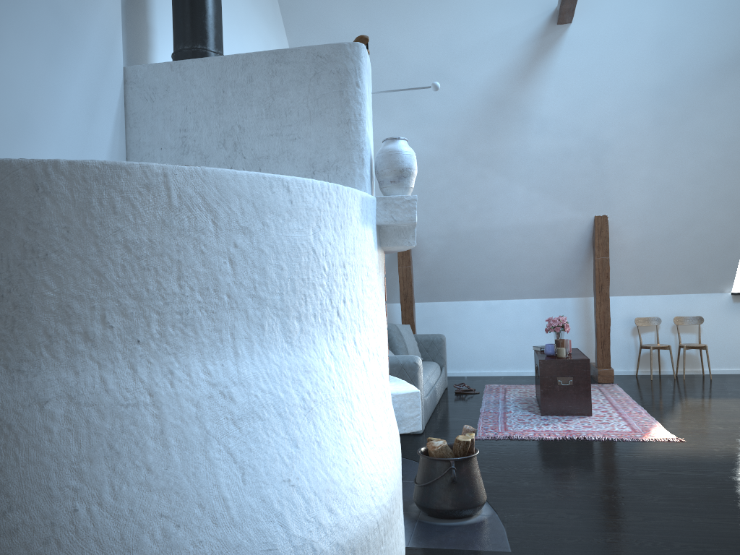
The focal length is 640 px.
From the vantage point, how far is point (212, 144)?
10.0ft

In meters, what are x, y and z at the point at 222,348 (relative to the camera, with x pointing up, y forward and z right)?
(-0.23, 2.07, -0.48)

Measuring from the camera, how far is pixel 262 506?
1826 mm

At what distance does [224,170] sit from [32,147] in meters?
0.94

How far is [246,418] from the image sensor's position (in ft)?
6.52

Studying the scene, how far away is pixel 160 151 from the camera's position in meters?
3.10

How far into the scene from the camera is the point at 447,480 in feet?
10.5

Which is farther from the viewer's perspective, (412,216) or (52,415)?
(412,216)

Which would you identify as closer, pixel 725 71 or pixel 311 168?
pixel 311 168

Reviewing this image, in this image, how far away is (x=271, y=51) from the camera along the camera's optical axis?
9.83 ft

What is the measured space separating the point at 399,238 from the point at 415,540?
1411 mm

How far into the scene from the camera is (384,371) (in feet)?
9.40

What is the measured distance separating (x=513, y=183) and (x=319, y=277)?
4.96 metres

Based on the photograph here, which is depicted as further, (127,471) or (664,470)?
(664,470)

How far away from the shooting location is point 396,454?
270 cm

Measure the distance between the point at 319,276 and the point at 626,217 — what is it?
18.2 feet

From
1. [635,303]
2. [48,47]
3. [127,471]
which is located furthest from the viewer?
[635,303]

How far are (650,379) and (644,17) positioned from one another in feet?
12.8

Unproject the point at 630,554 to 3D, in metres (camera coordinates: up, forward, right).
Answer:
(-1.18, 2.73, 1.11)

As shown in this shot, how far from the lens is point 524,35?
5918mm

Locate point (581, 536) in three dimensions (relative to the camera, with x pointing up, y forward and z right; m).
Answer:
(-1.19, 2.94, 0.97)

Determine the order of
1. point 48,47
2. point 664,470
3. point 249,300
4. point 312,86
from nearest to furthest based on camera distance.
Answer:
point 249,300, point 48,47, point 312,86, point 664,470

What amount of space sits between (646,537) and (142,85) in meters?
3.18
